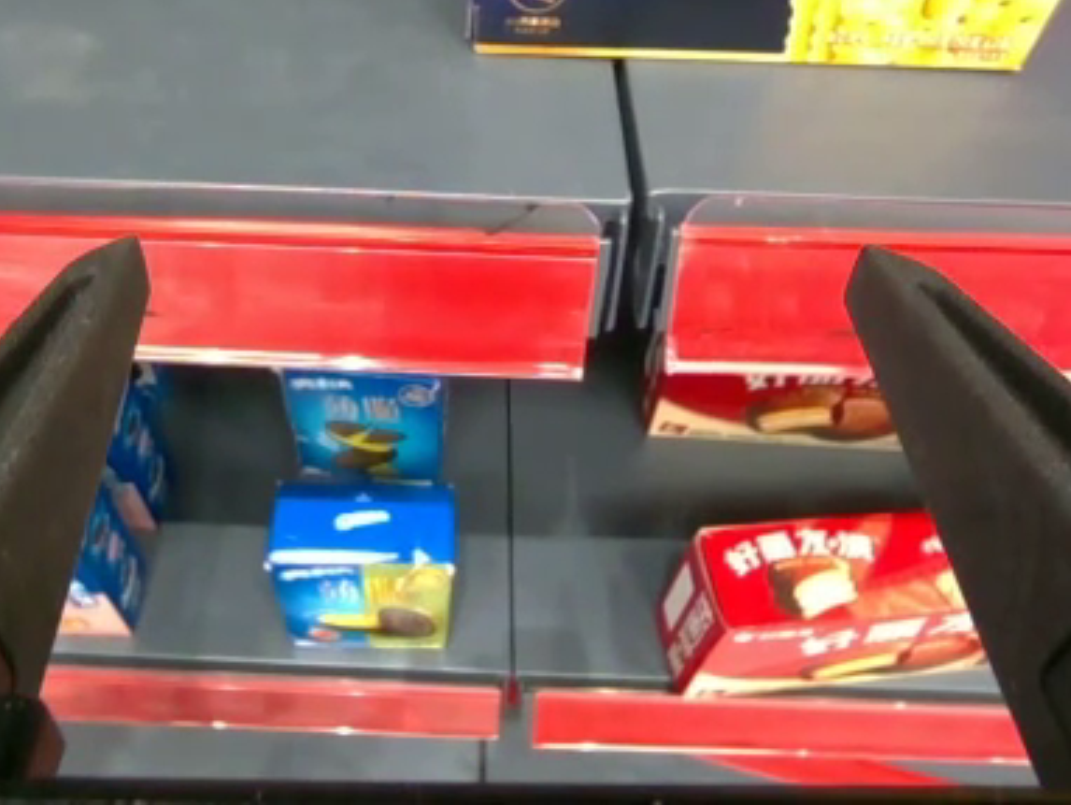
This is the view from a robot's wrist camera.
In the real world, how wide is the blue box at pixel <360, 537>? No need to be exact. approximately 10 centimetres
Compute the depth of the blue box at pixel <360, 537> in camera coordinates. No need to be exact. approximately 47 centimetres
